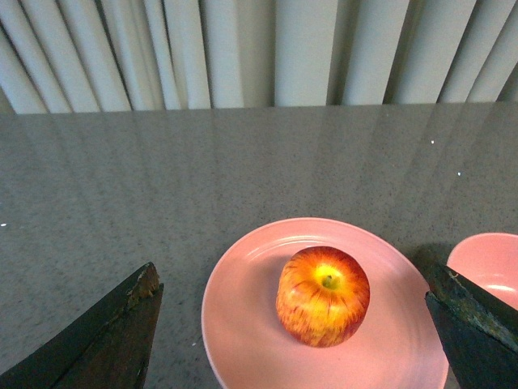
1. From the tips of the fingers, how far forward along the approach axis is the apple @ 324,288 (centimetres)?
about 8.8 cm
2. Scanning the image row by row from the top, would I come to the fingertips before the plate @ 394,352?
yes
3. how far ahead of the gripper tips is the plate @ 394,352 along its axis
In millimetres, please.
about 83 mm
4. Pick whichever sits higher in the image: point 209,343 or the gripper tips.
the gripper tips
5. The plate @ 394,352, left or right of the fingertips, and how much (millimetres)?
100 mm right
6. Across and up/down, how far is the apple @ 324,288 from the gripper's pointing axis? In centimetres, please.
3.8 cm right; 9.8 cm down
